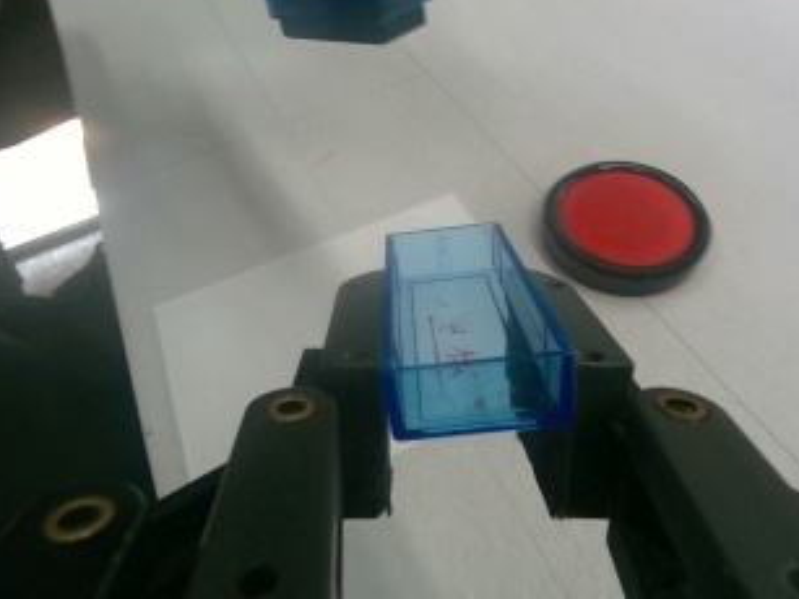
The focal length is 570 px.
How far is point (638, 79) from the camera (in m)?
0.32
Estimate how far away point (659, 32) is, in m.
0.34
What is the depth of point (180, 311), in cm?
24.5
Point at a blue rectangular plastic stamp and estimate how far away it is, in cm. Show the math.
Location: (472, 391)
Edges: (383, 336), (554, 322)
Apparent size = sqrt((554 - 383)^2 + (336 - 322)^2) = 172 px
Real size ≈ 2.5 cm
Depth = focal length * real size / apparent size = 570 * 2.5 / 172 = 8.3 cm
